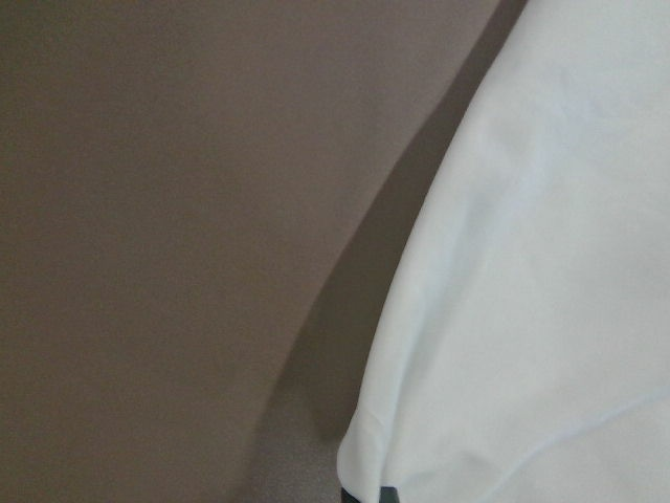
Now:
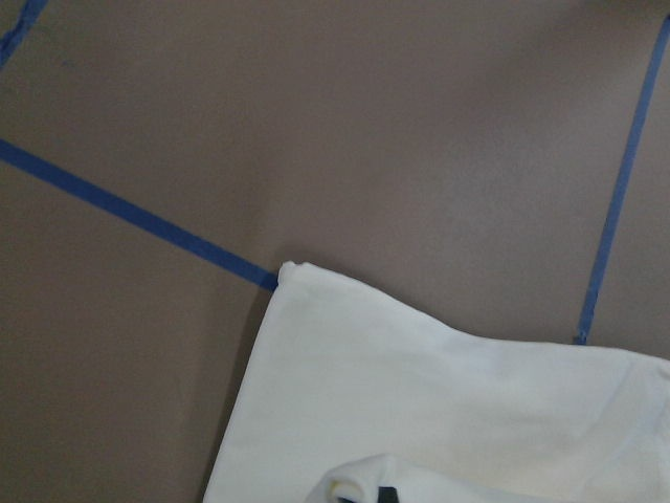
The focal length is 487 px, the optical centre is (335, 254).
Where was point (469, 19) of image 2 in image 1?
out of view
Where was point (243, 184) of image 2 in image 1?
out of view
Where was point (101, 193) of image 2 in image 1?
out of view
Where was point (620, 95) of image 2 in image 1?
out of view
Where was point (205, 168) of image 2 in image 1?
out of view
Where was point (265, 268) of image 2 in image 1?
out of view
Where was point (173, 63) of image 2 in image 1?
out of view
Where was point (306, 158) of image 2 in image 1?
out of view
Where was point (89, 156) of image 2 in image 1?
out of view
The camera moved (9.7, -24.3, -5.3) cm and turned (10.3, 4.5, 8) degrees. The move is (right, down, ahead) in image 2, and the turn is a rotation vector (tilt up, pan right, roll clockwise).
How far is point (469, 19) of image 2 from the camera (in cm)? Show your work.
Match in image 1: out of view, so can't triangulate
Depth by eye ≈ 35.3 cm
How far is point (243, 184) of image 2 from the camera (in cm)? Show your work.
Match in image 1: out of view, so can't triangulate
Depth by eye ≈ 29.2 cm
